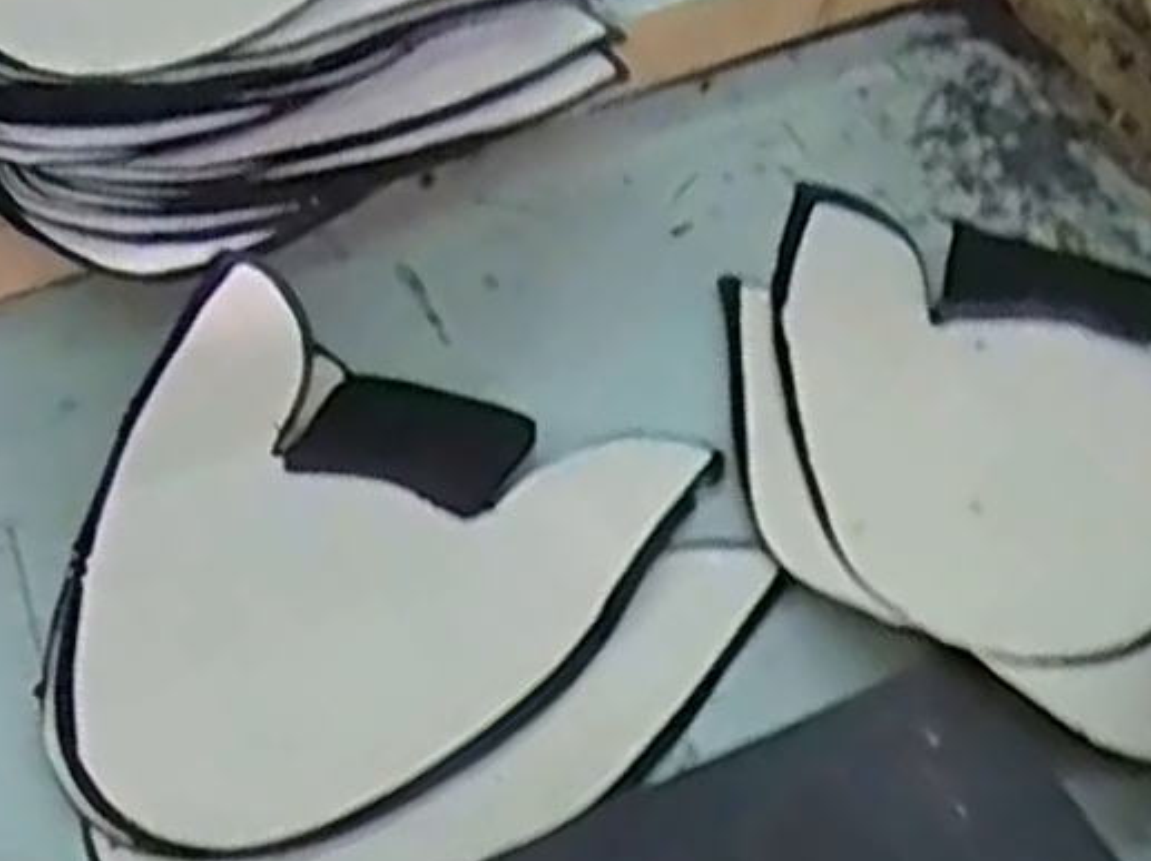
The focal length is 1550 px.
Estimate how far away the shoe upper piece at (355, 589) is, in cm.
49.9
